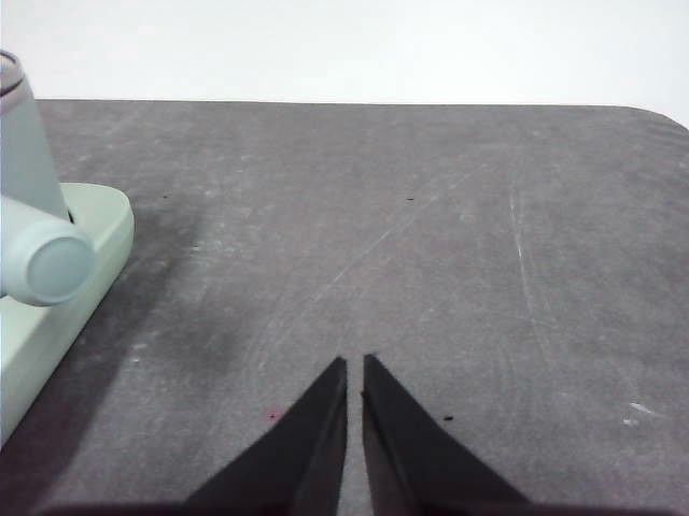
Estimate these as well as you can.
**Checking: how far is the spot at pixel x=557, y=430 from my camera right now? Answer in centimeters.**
24.3

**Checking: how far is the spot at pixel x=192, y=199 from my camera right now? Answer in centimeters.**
43.8

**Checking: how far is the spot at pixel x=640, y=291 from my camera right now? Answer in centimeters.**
33.7

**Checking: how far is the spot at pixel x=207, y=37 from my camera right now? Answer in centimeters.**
63.5

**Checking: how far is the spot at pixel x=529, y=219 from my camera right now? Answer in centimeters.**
41.8

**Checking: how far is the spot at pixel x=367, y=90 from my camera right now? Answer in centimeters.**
67.1

